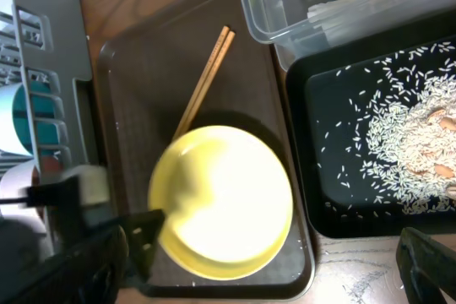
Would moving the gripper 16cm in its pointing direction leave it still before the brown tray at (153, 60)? yep
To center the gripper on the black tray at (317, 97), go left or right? right
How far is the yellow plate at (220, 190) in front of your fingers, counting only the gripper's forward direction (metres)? around 0.237m
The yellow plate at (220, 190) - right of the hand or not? nope
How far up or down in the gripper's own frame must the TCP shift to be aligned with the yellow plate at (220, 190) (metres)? down: 0.128m
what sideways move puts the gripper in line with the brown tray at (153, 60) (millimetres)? left: 163mm
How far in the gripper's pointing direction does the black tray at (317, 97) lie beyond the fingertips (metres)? around 0.242m
